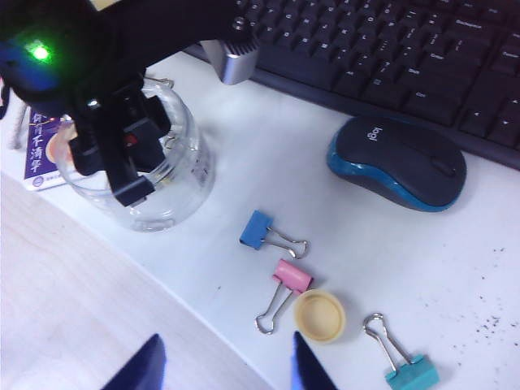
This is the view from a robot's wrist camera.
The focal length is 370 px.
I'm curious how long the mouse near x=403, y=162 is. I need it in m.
~0.094 meters
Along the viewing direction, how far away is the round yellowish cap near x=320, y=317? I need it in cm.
~24.1 centimeters
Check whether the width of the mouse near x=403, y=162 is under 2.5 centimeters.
no
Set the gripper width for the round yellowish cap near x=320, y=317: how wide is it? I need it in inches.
~1.3 inches
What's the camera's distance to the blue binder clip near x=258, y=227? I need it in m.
~0.273 meters
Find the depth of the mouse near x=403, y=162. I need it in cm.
~25.0 centimeters
